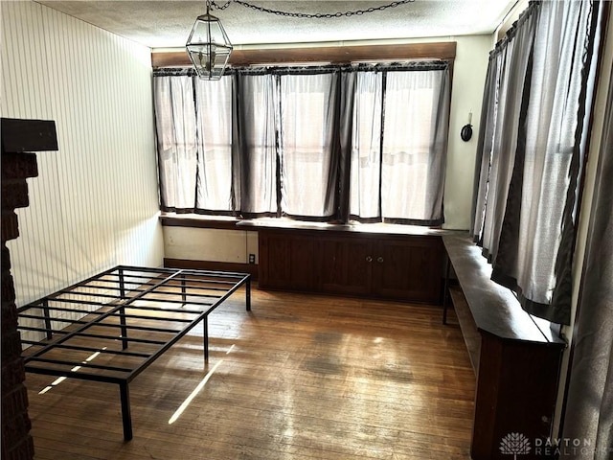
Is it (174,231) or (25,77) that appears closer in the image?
(25,77)

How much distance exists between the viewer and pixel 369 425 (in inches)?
96.4

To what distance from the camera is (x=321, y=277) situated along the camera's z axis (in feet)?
14.9

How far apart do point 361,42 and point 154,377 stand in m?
3.62

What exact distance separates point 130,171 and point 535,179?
12.7 ft

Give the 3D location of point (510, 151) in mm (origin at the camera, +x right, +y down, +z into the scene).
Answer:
(1230, -472, 2590)

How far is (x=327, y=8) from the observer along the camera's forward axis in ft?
11.1

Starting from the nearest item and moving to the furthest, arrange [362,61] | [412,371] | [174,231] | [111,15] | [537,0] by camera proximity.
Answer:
[537,0], [412,371], [111,15], [362,61], [174,231]

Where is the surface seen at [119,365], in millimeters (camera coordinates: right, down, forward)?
(-1336, 967, 3057)

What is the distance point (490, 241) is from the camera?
2.97 m

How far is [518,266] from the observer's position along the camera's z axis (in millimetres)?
2291

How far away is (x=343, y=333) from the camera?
3.67 meters

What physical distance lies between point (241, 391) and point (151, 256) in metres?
2.73

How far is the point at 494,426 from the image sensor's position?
211cm

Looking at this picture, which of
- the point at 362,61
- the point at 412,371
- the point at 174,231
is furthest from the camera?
the point at 174,231

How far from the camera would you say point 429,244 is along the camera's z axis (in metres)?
4.22

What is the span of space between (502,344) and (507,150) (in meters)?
1.25

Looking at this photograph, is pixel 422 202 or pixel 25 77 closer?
pixel 25 77

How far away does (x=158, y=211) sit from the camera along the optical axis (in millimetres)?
5121

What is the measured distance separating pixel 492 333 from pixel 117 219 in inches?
145

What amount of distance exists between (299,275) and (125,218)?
191 cm

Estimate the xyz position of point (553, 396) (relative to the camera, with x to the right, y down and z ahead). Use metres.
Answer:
(1.17, 0.79, 2.03)

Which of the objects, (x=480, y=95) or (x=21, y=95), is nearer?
(x=21, y=95)
